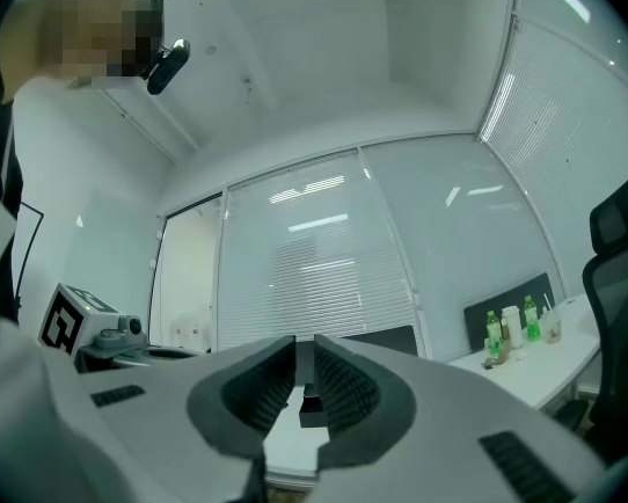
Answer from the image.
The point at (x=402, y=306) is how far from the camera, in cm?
Approx. 87.1 cm.
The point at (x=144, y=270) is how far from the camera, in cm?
Approx. 129.3 cm.
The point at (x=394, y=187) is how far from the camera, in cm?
Approx. 114.1 cm.
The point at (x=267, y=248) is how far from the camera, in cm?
Approx. 119.0 cm.
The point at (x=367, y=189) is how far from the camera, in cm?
Approx. 119.4 cm.
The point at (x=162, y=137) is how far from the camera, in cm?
Approx. 160.6 cm.
